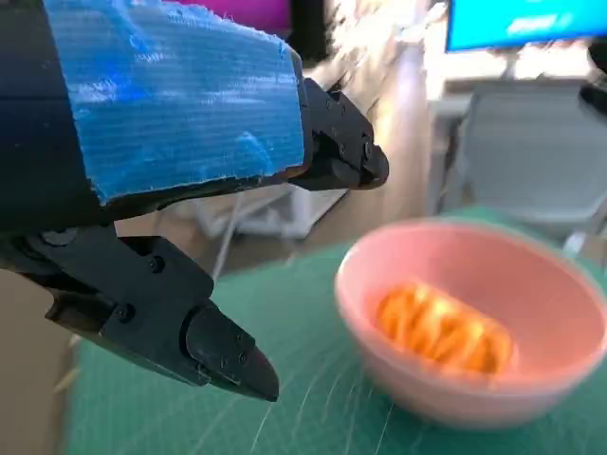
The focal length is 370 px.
Prompt: does the spot at pixel (482,123) exceed 0.44 m in distance from the camera
Response: yep

Prompt: I need to know: is the spot at pixel (559,314) nearer the camera than the spot at pixel (265,305) is?
Response: yep

Prompt: In this image, which is closer: the spot at pixel (318,279) or the spot at pixel (410,264)? Tell me briefly.
Response: Pretty sure it's the spot at pixel (410,264).

Prompt: Pick the farther one: the spot at pixel (536,364) or the spot at pixel (321,256). Tell me briefly.
Response: The spot at pixel (321,256) sits farther back.

Prompt: How far are the spot at pixel (410,264) and the spot at pixel (318,279) from each other? (Unit: meters) Tell me briefly.
Response: Close to 0.128 m.

Prompt: Find the real distance, not the image one, between the spot at pixel (321,256) and the spot at pixel (482,123). (Unit: meters) Tell me briefly.
Response: Around 0.734 m.

